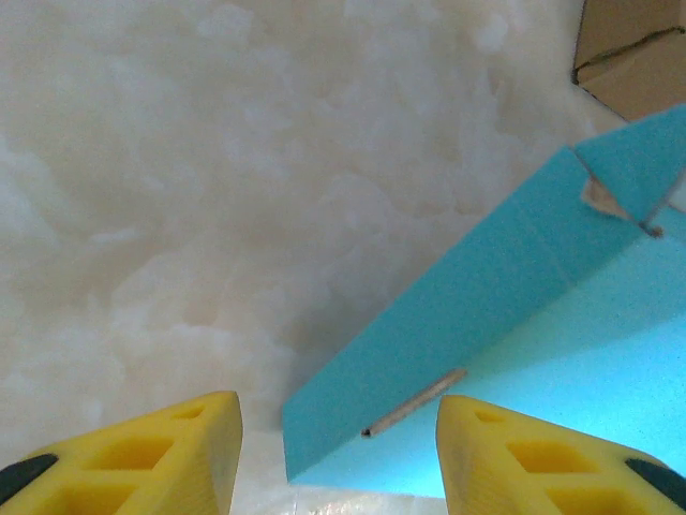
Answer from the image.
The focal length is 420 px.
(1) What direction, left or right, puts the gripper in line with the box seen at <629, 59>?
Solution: Right.
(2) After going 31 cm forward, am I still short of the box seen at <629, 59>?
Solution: no
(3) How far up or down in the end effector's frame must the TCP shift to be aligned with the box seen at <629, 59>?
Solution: 7.1 cm up.
